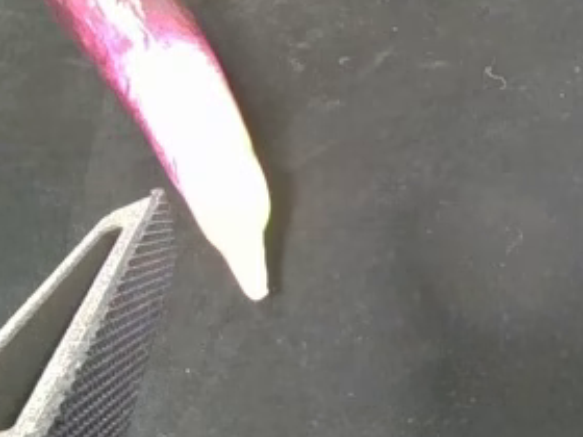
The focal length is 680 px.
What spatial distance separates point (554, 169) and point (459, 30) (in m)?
0.10

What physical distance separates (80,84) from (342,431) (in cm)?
24.1

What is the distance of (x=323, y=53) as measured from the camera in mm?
364

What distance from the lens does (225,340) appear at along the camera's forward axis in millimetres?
284

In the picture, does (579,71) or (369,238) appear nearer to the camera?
(369,238)

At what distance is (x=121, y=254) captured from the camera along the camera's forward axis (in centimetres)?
11.0

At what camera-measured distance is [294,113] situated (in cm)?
34.6

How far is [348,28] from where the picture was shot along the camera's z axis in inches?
14.59

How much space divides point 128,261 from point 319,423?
0.17m

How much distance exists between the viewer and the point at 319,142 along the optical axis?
13.09 inches

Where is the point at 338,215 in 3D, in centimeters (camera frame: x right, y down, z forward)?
(2.2, -0.1, 30.8)

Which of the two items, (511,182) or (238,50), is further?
(238,50)

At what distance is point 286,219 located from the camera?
0.31m

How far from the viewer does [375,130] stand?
33.1 centimetres

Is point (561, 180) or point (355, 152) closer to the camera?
point (561, 180)

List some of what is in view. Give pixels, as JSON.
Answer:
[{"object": "eggplant", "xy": [157, 71]}]

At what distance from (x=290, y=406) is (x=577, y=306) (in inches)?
4.80

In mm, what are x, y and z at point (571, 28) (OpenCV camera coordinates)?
(147, -100, 344)
